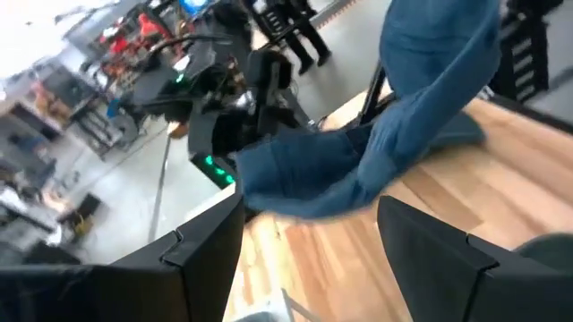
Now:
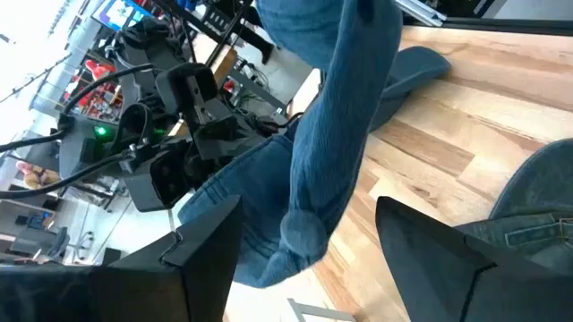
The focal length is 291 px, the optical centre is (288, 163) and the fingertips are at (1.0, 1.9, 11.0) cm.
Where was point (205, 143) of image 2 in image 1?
[265, 119]
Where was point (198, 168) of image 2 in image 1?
[247, 138]
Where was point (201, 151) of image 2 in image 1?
[259, 124]
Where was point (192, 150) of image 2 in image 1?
[250, 121]
